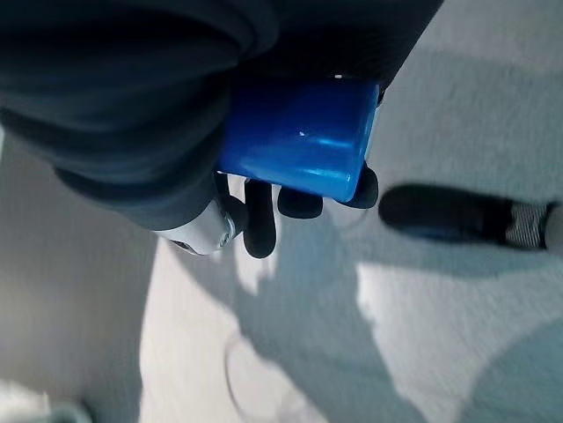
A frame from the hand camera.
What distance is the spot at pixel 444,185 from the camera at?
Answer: 0.376m.
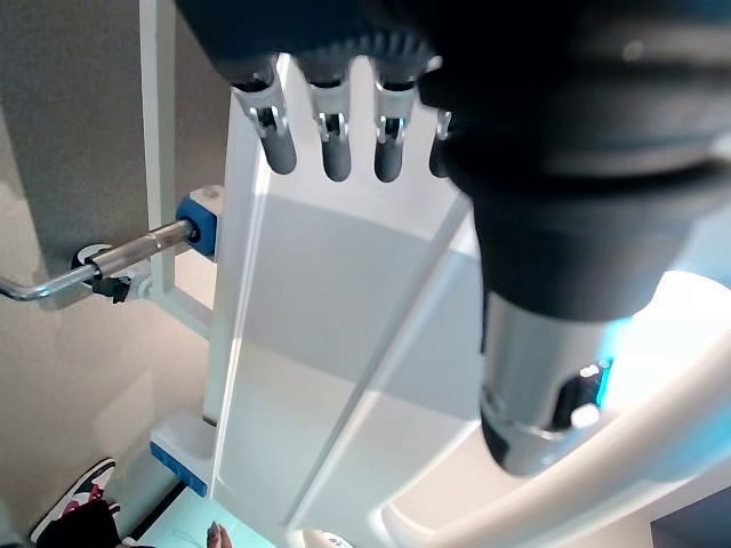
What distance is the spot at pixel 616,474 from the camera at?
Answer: 0.204m.
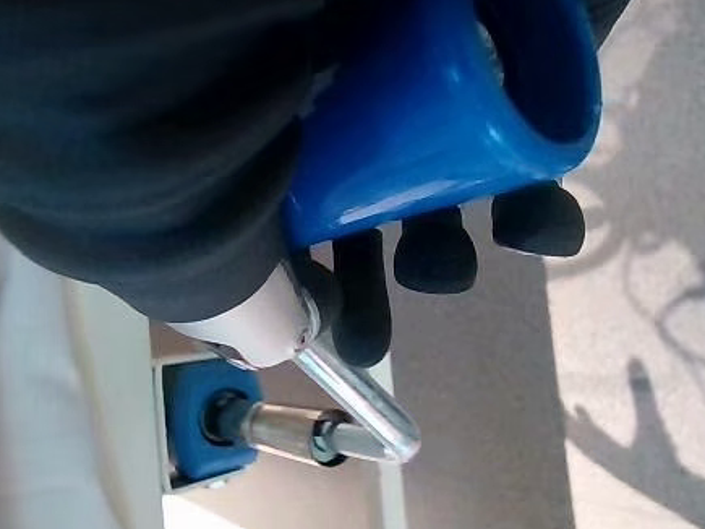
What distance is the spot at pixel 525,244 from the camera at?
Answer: 0.132m.
